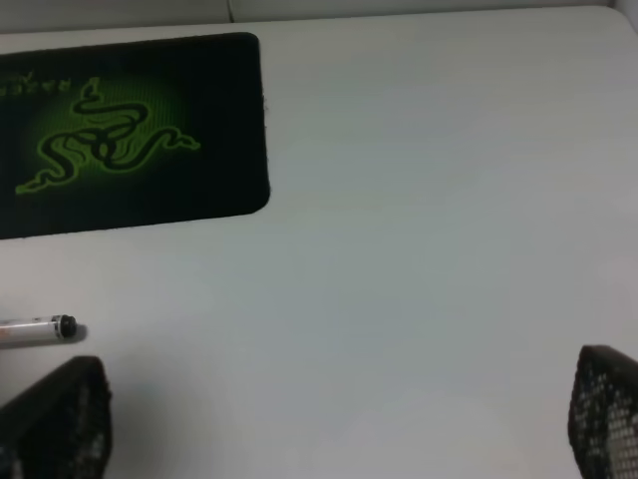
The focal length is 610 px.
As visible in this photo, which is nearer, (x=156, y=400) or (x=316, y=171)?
(x=156, y=400)

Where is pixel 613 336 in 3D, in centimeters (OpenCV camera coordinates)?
(19.5, 6.4, 40.8)

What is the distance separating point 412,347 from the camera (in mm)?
408

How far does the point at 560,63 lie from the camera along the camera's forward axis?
1.925 feet

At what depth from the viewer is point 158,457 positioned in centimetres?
36.9

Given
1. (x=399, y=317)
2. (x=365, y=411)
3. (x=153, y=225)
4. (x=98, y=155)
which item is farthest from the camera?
(x=98, y=155)

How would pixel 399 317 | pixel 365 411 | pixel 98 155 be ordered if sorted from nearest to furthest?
1. pixel 365 411
2. pixel 399 317
3. pixel 98 155

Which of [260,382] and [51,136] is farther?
[51,136]

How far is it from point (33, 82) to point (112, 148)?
0.441 ft

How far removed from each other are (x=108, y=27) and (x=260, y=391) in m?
0.45

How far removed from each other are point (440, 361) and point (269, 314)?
121 mm

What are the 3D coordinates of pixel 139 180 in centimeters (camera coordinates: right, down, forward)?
(-15.2, -5.0, 50.9)

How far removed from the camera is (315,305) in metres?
0.43

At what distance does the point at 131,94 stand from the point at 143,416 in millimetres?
322

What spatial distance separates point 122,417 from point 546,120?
16.47 inches

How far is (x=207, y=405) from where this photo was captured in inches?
15.25

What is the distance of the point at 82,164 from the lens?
1.714 feet

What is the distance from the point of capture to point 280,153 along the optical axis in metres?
0.53

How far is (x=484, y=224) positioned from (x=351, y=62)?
22.9cm

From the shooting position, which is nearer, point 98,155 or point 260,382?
point 260,382

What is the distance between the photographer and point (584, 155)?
1.678 feet

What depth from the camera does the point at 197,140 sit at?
0.54 meters

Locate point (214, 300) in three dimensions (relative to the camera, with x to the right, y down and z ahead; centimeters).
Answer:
(-7.6, 4.3, 43.5)
